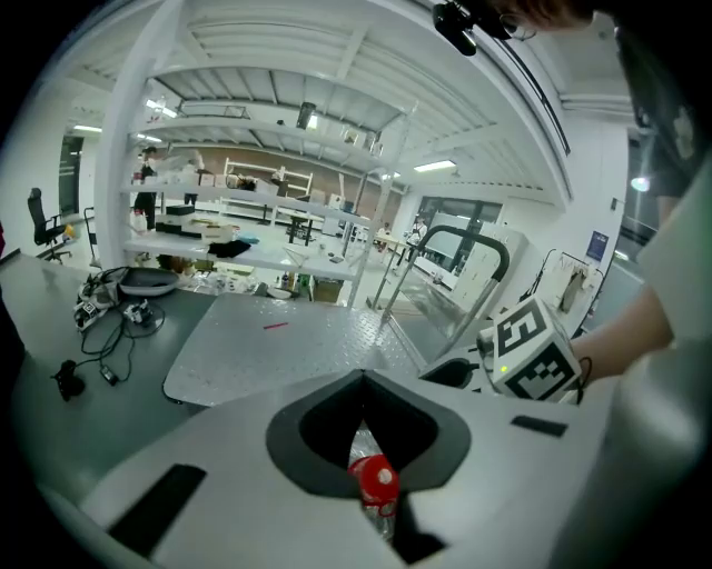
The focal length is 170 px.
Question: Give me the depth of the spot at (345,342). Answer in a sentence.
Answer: In camera coordinates, the spot at (345,342) has a depth of 0.78 m.

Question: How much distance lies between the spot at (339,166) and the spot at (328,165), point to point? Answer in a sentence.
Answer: A straight line from the spot at (339,166) to the spot at (328,165) would be 0.10 m long.

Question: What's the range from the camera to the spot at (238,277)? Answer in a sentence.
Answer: The spot at (238,277) appears at a camera distance of 1.46 m.

